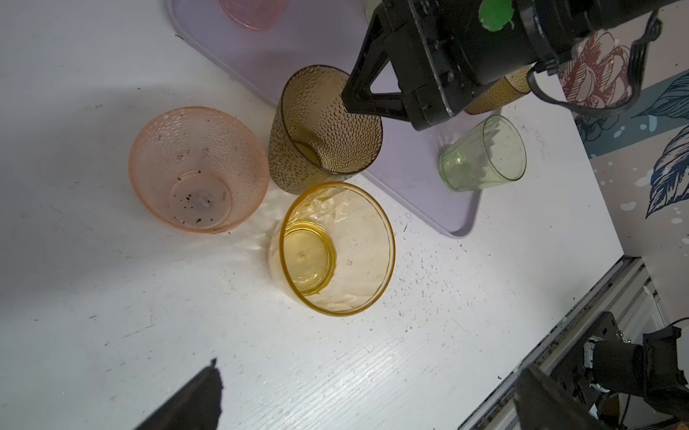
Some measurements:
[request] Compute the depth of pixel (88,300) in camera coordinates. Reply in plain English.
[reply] Around 215 mm.
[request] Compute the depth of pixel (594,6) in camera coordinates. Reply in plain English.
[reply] Around 111 mm.
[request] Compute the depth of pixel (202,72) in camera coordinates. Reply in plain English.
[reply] Around 276 mm.
